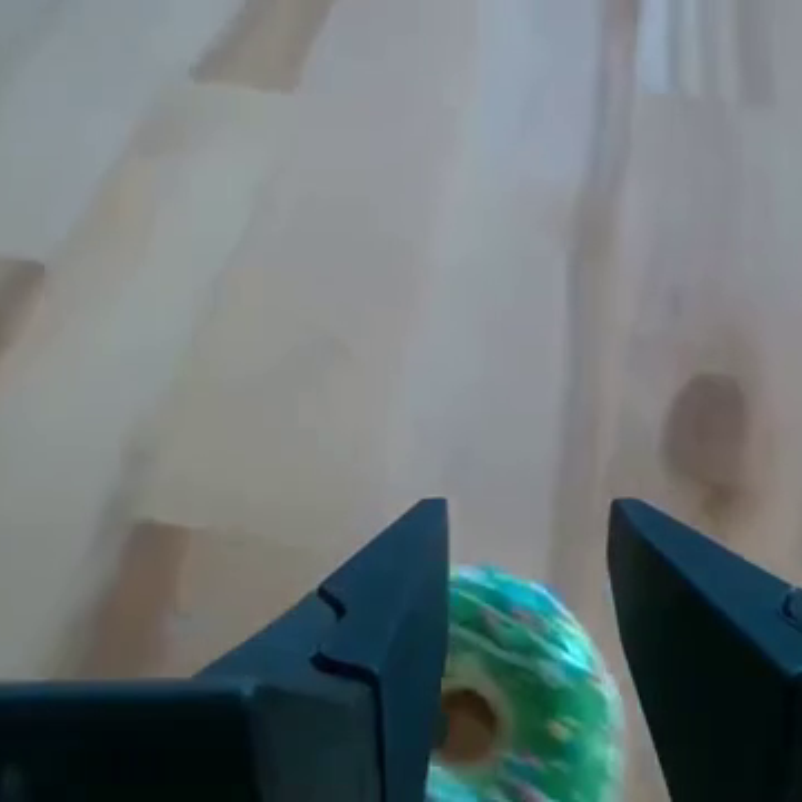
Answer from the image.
> Quick sanity check: is the green-iced donut at x=522, y=667 closer than 0.43 in to the end effector tips? True or false?
false
